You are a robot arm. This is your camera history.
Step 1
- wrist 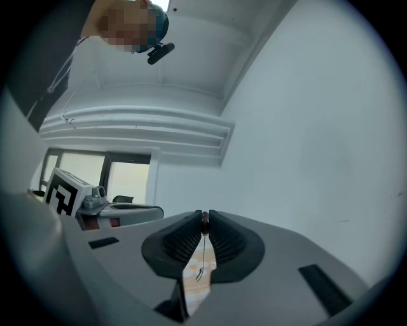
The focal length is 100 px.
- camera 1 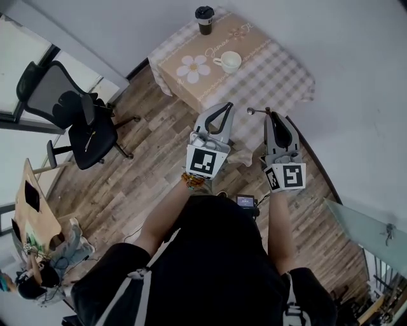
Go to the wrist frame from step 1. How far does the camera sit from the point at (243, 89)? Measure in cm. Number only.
95.6
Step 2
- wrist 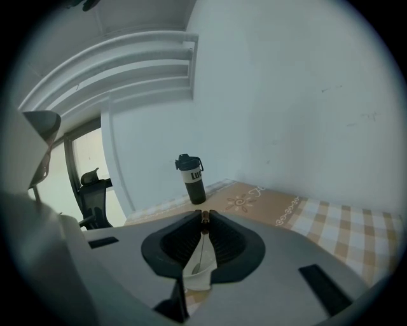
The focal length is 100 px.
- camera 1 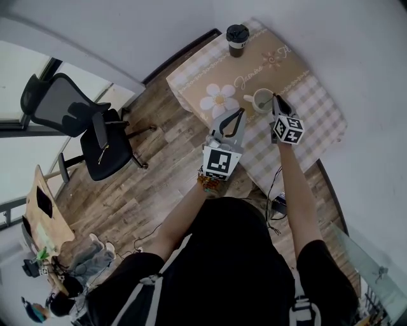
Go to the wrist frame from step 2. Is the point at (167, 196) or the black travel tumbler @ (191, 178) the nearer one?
black travel tumbler @ (191, 178)
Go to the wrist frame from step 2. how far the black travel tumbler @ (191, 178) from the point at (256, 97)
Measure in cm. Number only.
43.3
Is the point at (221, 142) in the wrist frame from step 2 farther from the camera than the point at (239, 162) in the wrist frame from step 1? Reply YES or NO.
NO.
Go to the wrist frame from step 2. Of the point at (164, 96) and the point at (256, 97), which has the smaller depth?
point at (256, 97)
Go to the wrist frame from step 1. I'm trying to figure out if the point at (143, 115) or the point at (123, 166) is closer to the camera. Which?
point at (143, 115)
